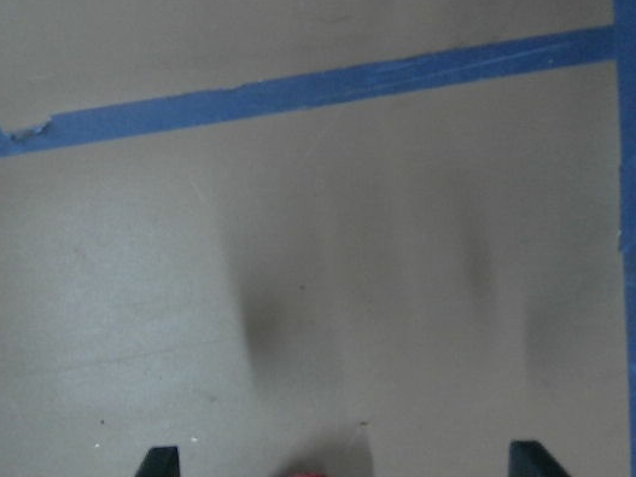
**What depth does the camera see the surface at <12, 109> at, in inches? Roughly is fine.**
7 in

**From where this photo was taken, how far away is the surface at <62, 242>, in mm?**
176 mm

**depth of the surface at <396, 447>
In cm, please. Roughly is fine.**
19 cm

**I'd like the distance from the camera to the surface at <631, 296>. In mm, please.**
182 mm

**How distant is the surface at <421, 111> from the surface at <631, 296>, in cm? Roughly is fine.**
9 cm

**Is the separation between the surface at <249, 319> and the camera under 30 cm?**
Yes

